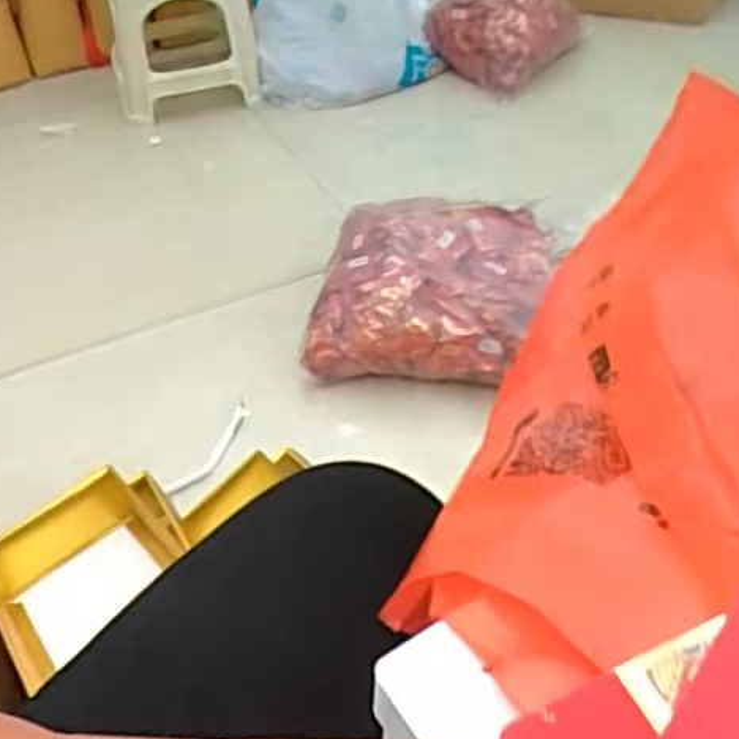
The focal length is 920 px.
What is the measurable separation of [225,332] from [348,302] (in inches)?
7.67

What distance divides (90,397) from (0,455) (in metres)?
0.132

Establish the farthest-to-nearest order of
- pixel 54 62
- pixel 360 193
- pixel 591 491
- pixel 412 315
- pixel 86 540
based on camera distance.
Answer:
1. pixel 54 62
2. pixel 360 193
3. pixel 412 315
4. pixel 86 540
5. pixel 591 491

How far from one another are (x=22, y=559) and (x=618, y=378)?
52.7 cm

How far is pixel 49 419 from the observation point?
3.866 feet

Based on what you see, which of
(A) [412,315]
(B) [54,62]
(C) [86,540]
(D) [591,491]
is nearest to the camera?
(D) [591,491]

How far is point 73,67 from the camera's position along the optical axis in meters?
1.829

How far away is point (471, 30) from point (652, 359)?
1.297m

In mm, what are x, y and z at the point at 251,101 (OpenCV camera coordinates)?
(-213, -486, 1640)

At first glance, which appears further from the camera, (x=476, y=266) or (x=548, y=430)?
(x=476, y=266)

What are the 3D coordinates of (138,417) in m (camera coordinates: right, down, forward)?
(-0.301, 0.062, 1.187)

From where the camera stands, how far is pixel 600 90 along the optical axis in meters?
1.568

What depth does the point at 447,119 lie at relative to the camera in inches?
59.87

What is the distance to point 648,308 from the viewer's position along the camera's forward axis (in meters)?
0.367

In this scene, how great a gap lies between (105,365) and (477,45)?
33.15 inches

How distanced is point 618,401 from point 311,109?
140.1 cm

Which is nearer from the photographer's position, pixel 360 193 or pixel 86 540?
pixel 86 540

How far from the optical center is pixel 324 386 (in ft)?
3.744

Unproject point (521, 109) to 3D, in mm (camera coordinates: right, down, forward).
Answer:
(257, -440, 1558)

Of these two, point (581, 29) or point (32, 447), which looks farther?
point (581, 29)

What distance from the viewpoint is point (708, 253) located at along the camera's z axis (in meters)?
0.352

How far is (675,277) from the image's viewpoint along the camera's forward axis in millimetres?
362

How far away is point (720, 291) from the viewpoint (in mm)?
343
